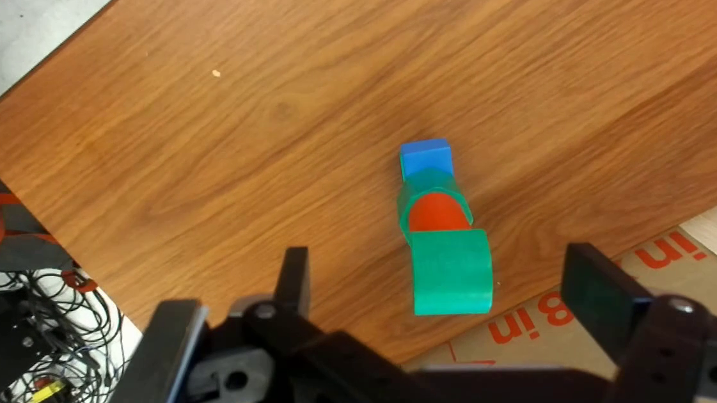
foreground pick, the spot at pixel x=239, y=316 vs the spot at pixel x=334, y=159: the spot at pixel x=239, y=316
depth gap the spot at pixel x=89, y=250 vs the spot at pixel x=312, y=14: 7 cm
farther from viewpoint the spot at pixel x=280, y=290 vs the spot at pixel x=413, y=359: the spot at pixel x=413, y=359
the spot at pixel x=410, y=350 distance from viewpoint: 38 cm
Euclidean distance the spot at pixel x=239, y=316 to the spot at pixel x=312, y=14: 24 cm
range the spot at pixel x=410, y=350 to the spot at pixel x=334, y=159: 17 cm
